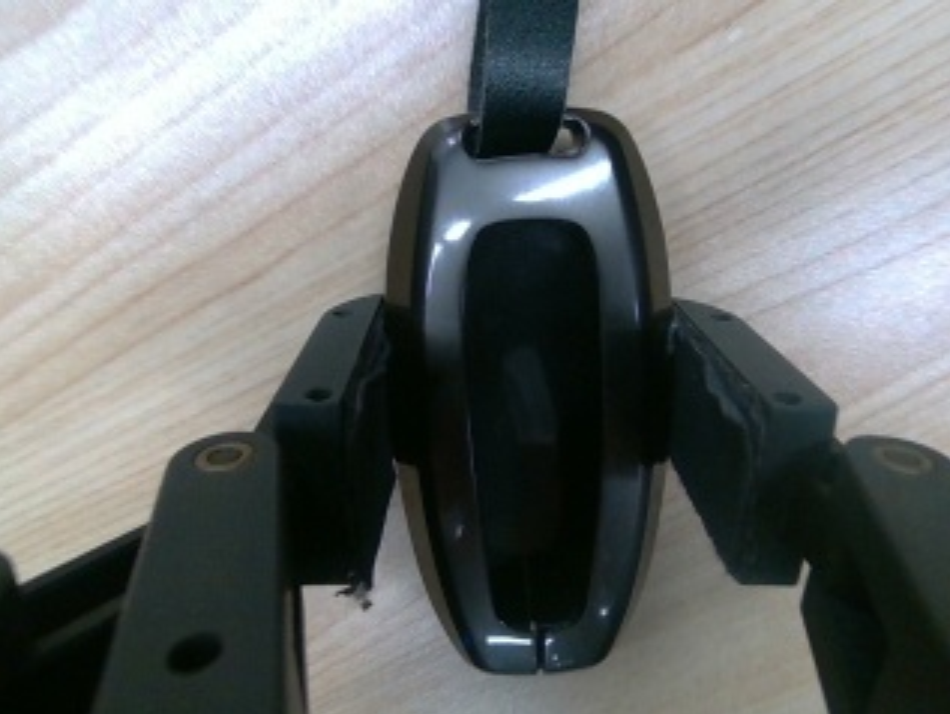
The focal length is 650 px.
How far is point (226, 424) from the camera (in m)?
0.117
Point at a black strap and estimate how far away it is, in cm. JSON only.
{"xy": [522, 52], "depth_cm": 7.8}
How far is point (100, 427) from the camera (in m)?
0.116
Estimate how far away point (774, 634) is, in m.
0.134
